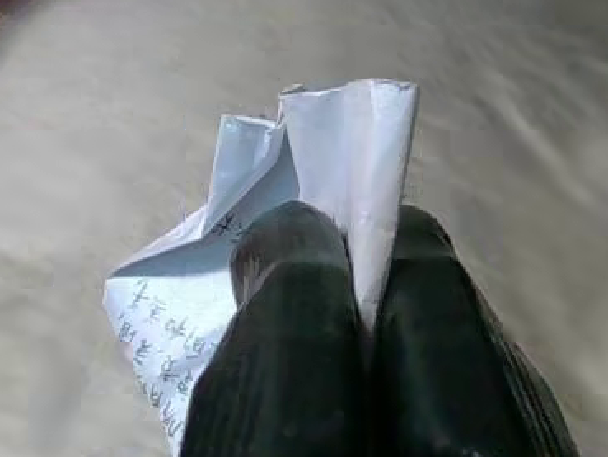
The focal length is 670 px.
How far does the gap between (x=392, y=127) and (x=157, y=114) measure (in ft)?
2.742

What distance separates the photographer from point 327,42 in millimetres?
979

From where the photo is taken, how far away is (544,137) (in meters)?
0.756

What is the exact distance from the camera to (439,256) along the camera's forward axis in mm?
73

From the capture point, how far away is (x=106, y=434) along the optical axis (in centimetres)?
51.7

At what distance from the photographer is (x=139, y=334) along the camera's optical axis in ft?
0.418

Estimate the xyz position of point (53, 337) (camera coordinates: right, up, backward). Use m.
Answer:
(-0.224, -0.097, -0.600)

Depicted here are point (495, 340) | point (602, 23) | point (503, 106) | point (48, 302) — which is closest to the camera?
point (495, 340)

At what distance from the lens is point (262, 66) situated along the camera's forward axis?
0.942 meters

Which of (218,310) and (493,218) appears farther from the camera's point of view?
(493,218)

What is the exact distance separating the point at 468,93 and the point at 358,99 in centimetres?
79.0

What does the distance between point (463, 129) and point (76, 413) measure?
0.514 meters

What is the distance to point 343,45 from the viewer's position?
0.968 metres

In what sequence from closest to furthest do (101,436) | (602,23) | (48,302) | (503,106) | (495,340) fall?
(495,340) → (101,436) → (48,302) → (503,106) → (602,23)

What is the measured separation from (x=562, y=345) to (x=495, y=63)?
18.39 inches

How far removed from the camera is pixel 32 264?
2.234ft

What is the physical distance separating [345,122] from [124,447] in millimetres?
470

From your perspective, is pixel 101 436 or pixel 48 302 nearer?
pixel 101 436

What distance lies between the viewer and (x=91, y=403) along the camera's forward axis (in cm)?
54.1

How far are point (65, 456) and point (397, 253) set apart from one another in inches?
19.78

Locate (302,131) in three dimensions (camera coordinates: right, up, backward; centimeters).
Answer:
(0.0, 1.7, -11.4)

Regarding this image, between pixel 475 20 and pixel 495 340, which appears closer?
pixel 495 340

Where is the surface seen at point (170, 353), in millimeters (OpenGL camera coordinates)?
(-24, -23, -123)
